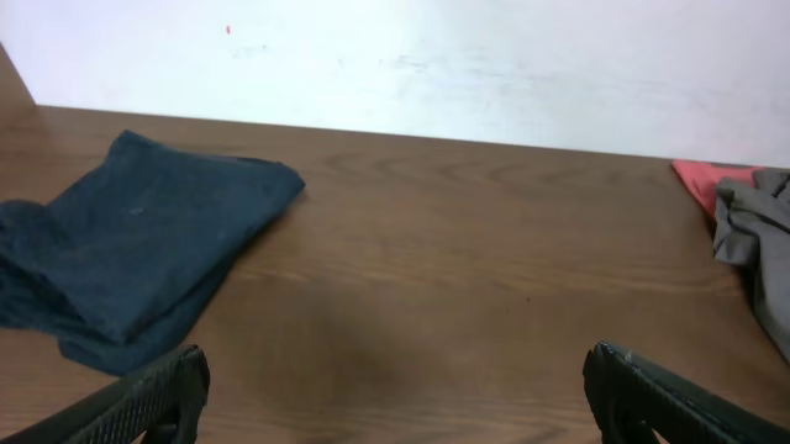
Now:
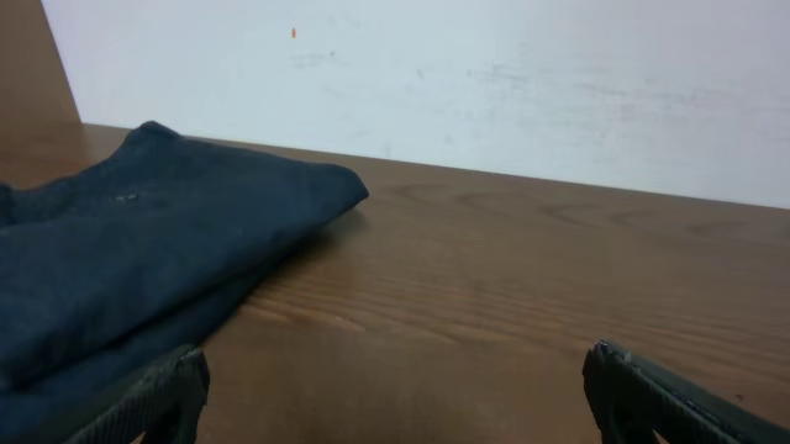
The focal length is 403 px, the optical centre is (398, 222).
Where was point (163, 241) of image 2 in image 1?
[179, 249]
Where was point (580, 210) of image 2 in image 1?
[467, 168]
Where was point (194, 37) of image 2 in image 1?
[134, 31]
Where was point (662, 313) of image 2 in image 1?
[501, 250]
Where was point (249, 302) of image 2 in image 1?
[234, 268]
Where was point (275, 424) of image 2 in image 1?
[265, 343]
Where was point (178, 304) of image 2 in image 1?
[195, 284]
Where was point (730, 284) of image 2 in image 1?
[552, 223]
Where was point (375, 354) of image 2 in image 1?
[319, 296]
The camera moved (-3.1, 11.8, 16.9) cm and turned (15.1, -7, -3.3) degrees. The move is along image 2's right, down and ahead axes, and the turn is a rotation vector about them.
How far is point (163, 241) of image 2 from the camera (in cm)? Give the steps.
In image 1: (179, 249)
Lens distortion: small
Without the rotation = (179, 249) rotated by (-15.1, 7, 3.3) degrees = (226, 344)
Shift in y = 344 - 241 = 103 px
Pixels from centre = 344 - 222 = 122 px
Depth = (focal length * move down - pixels from centre * move ahead) / shift = (403 * 11.8 - 122 * 16.9) / 103 = (4755.4 - 2061.8) / 103 = 2693.6 / 103 = 26.2 cm
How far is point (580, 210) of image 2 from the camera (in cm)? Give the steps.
In image 1: (467, 168)
Lens distortion: small
Without the rotation = (467, 168) rotated by (-15.1, 7, 3.3) degrees = (519, 281)
Shift in y = 281 - 210 = 71 px
Pixels from centre = 281 - 222 = 59 px
Depth = (focal length * move down - pixels from centre * move ahead) / shift = (403 * 11.8 - 59 * 16.9) / 71 = (4755.4 - 997.1) / 71 = 3758.3 / 71 = 52.9 cm
